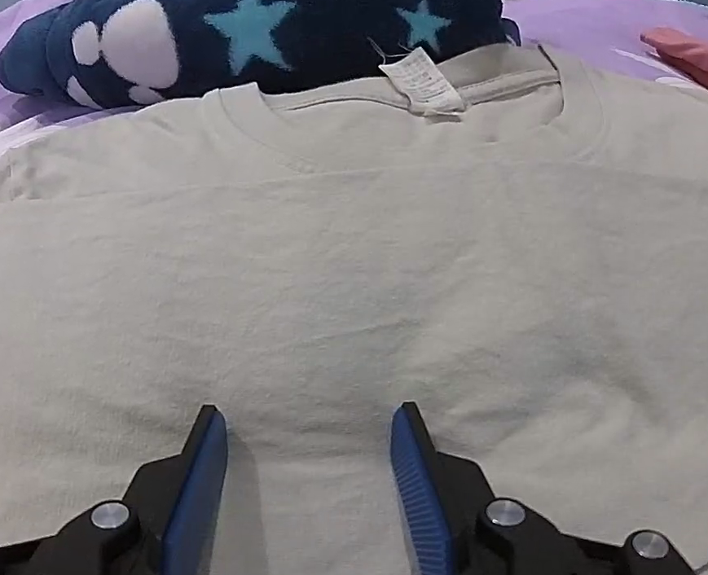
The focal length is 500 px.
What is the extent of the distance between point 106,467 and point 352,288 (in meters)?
0.080

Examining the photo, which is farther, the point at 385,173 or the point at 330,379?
the point at 385,173

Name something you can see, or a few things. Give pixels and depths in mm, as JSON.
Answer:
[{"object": "cream T-shirt", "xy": [358, 288], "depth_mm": 140}]

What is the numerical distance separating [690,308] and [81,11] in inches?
14.83

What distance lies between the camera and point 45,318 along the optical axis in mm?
130

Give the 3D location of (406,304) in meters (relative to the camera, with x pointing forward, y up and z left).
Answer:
(0.136, -0.004, -0.014)

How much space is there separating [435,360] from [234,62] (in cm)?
21.2

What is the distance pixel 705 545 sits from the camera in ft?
0.296

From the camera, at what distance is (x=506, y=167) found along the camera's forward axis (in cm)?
17.9

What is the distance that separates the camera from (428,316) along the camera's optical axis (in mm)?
133

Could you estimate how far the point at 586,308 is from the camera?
0.448 ft

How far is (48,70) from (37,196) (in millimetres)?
195

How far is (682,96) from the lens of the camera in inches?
9.25

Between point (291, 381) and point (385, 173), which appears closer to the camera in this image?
point (291, 381)

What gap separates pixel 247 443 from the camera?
0.108 meters

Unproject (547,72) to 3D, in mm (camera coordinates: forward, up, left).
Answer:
(224, 107, -99)

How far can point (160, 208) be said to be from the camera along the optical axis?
16.3cm

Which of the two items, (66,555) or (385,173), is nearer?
(66,555)
